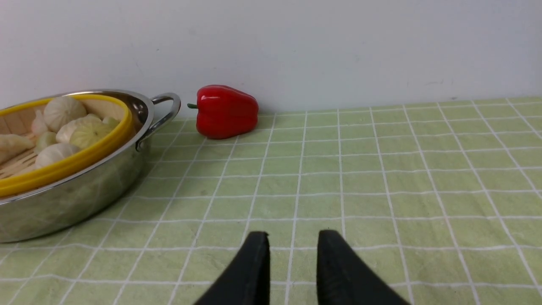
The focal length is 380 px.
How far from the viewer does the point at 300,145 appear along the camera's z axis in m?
0.509

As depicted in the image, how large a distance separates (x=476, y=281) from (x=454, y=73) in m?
0.340

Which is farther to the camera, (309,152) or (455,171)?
(309,152)

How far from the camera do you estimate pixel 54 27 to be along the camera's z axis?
21.93 inches

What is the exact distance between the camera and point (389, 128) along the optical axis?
0.516 metres

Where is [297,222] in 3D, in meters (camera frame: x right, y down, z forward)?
(0.018, 0.062, 0.380)

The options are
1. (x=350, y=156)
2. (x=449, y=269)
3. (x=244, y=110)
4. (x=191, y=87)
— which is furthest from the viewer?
(x=191, y=87)

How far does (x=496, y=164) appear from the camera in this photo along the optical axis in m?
0.421

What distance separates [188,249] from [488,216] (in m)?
0.281

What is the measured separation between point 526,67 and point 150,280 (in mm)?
543

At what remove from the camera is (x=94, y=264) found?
36.4 cm

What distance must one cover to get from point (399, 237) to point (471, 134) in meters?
0.213

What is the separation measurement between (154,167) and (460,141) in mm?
388

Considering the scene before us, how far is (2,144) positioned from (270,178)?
0.331 meters

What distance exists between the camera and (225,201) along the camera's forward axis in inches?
16.68

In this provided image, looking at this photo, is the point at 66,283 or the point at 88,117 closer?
the point at 66,283

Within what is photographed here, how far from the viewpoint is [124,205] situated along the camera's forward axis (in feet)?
1.443

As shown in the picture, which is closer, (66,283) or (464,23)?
(66,283)

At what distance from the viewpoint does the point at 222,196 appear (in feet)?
1.418

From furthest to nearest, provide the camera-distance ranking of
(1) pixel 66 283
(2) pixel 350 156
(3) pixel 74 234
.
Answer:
1. (2) pixel 350 156
2. (3) pixel 74 234
3. (1) pixel 66 283

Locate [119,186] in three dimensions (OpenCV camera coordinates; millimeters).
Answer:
(-179, 30, 431)

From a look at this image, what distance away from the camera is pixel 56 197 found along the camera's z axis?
370 mm

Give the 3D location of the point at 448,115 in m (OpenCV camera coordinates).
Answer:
(0.232, -0.060, 0.527)
